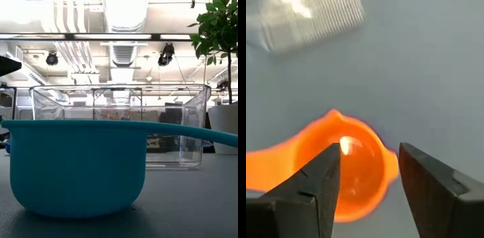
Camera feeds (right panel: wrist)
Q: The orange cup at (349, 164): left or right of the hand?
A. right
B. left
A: B
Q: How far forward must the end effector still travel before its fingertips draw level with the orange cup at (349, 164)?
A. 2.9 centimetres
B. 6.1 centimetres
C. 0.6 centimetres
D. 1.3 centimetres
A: B
